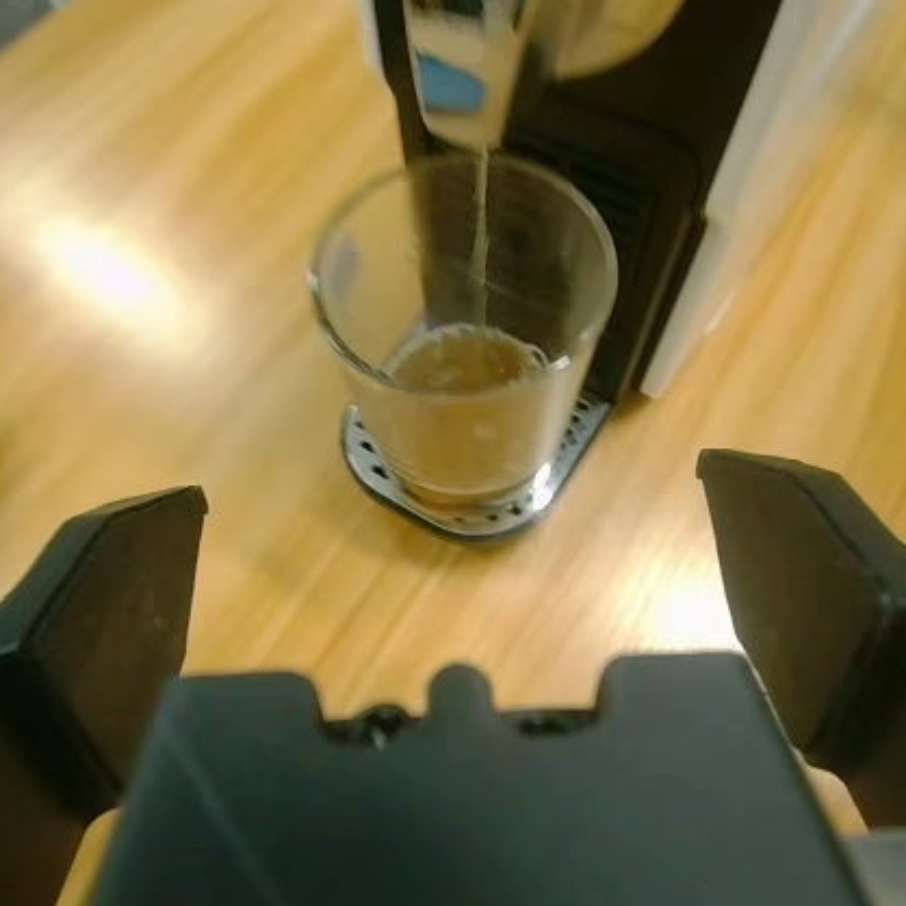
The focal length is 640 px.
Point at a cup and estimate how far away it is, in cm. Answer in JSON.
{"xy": [462, 272], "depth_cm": 19.4}
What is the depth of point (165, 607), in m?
0.103
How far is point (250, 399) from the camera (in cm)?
27.0
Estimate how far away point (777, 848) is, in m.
0.044
